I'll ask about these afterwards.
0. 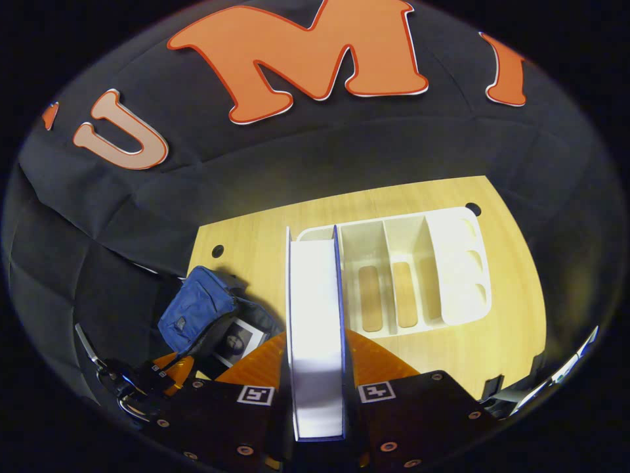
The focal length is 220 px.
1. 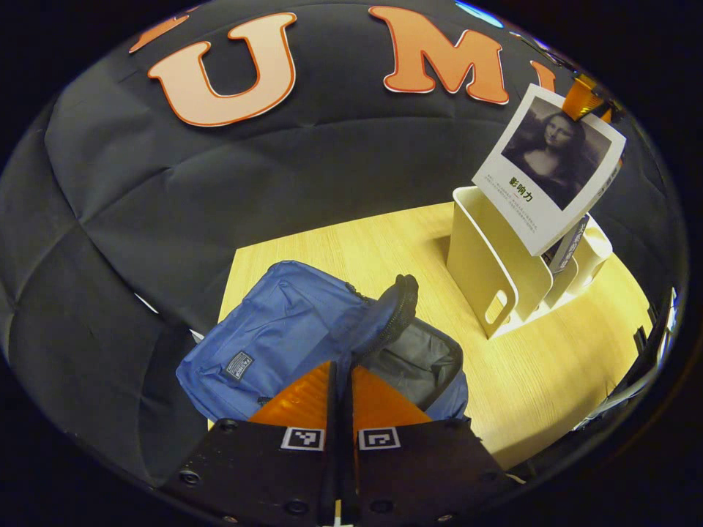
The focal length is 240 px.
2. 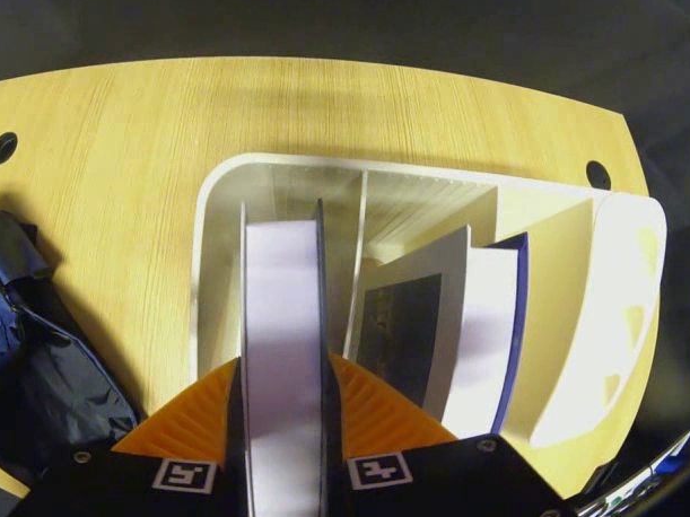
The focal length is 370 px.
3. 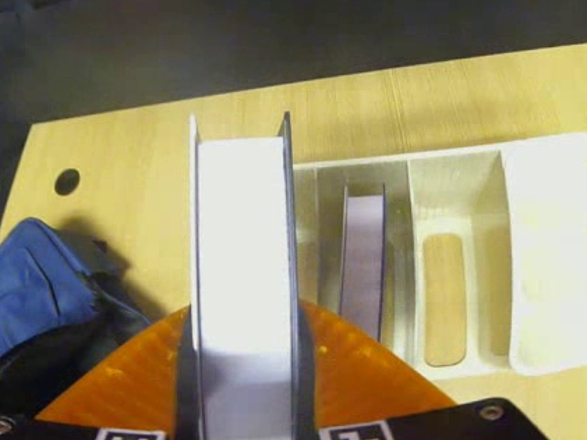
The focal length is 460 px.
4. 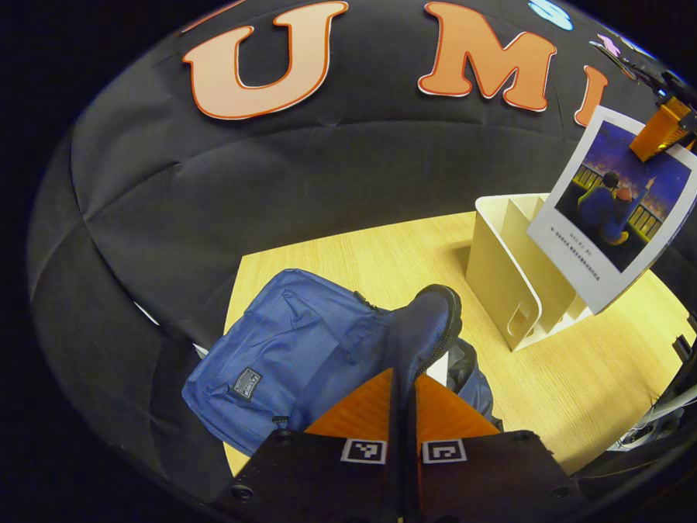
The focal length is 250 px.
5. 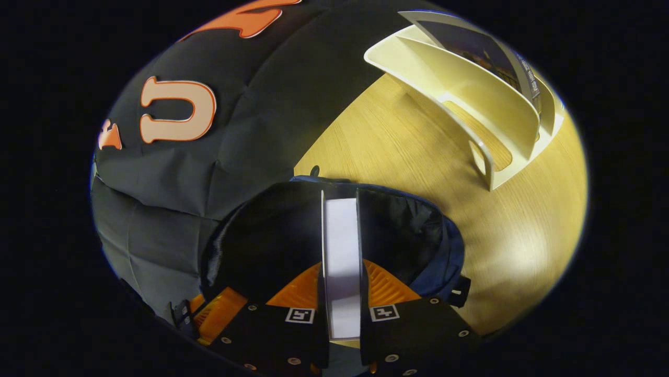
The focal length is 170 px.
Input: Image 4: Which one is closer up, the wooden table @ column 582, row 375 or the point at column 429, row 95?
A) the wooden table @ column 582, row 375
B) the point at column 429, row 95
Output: A)
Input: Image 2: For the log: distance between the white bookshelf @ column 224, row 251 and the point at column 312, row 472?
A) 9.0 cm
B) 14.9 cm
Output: B)
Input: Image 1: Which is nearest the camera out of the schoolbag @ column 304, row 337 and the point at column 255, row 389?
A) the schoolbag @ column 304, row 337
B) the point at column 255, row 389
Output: B)
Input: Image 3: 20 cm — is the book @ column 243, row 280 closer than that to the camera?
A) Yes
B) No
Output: A)
